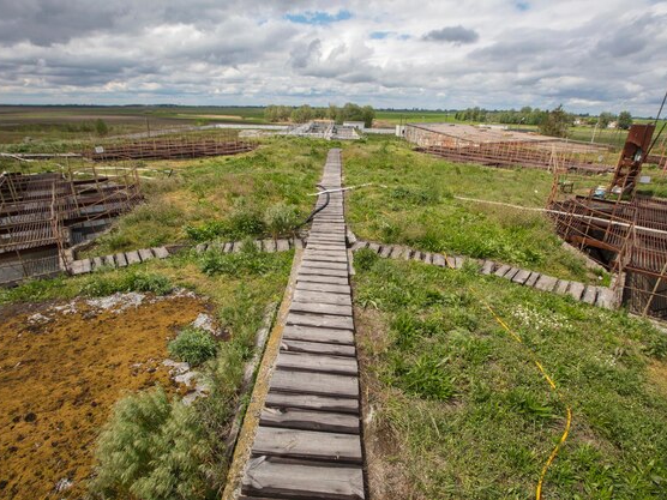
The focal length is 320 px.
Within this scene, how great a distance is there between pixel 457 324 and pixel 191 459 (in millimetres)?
5185

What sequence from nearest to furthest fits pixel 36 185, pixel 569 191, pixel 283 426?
1. pixel 283 426
2. pixel 36 185
3. pixel 569 191

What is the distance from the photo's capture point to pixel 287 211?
10.4m

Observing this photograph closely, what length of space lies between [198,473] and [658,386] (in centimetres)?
709

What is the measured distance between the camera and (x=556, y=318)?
7126mm

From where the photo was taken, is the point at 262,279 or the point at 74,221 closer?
the point at 262,279

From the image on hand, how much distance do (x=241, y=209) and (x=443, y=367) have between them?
8.60 meters

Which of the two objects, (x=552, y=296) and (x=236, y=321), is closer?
(x=236, y=321)

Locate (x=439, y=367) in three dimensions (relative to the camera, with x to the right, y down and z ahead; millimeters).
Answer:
(1729, 1925, 5375)

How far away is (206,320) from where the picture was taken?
6.71 meters

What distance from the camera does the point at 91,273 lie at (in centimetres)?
882

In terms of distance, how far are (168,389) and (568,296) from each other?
920 centimetres

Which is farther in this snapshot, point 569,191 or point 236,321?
point 569,191

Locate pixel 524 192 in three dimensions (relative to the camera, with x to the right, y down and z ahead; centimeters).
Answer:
(1218, -368, 2117)

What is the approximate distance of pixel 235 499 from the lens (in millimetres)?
3296

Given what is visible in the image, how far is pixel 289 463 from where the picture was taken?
3692mm

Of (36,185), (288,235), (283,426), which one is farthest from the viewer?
(36,185)

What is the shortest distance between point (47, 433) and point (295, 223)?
7699mm

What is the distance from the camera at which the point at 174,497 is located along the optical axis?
324 centimetres

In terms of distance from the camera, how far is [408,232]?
1075cm

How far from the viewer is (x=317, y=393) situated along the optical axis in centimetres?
461

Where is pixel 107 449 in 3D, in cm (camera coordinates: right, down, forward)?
(-239, 210, 333)

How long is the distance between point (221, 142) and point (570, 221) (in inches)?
1380
